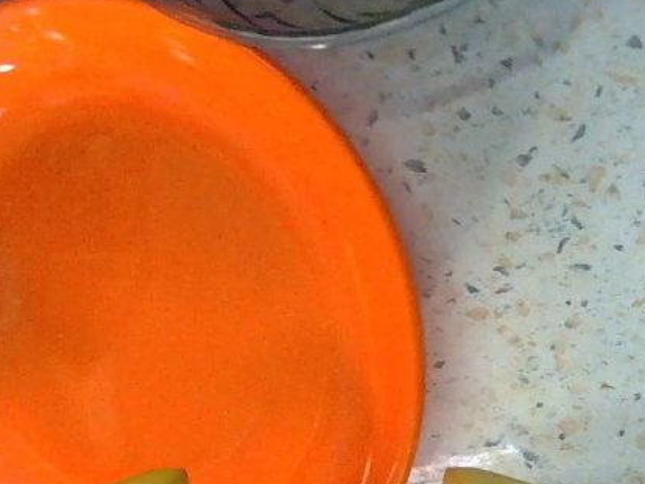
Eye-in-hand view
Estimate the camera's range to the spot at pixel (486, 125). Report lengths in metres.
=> 0.121 m
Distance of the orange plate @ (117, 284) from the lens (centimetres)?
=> 14.6 cm
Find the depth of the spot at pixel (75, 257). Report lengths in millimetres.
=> 148 mm
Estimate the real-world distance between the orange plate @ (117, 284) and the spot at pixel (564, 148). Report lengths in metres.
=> 0.104 m
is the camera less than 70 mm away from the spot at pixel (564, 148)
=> no
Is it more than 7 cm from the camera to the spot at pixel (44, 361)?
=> yes
